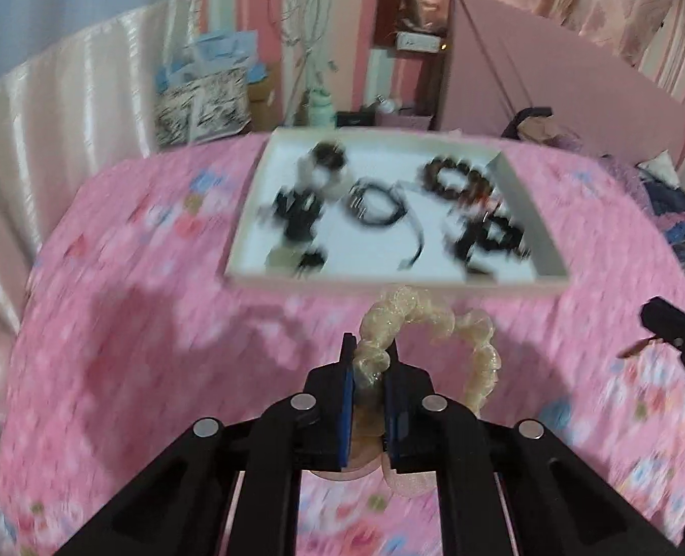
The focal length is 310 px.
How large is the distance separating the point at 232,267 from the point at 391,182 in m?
0.22

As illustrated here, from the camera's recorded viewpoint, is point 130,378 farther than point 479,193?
No

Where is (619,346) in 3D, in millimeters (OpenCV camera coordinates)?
(305, 81, 241)

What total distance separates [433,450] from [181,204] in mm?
335

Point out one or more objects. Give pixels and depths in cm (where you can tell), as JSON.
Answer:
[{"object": "cream ruffled scrunchie", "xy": [432, 319]}, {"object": "white tray", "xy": [397, 278], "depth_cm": 25.7}, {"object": "pink floral bedspread", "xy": [130, 358], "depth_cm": 21.8}]

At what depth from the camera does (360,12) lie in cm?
71.9

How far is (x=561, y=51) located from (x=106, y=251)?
1.44 m

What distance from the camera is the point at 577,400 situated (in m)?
0.21

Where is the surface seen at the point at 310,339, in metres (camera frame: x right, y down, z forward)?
(-0.026, 0.050, 0.250)

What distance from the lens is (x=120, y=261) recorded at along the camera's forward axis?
0.27 m

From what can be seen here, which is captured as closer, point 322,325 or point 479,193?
point 322,325

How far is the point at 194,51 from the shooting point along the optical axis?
0.69 metres

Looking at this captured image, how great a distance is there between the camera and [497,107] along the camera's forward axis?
0.89 metres

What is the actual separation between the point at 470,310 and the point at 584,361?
13.7cm

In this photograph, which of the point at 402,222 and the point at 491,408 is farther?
the point at 402,222

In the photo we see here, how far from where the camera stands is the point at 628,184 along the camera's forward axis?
2.312 feet

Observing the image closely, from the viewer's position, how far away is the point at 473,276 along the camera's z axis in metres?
0.29

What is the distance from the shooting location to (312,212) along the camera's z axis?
0.30 metres
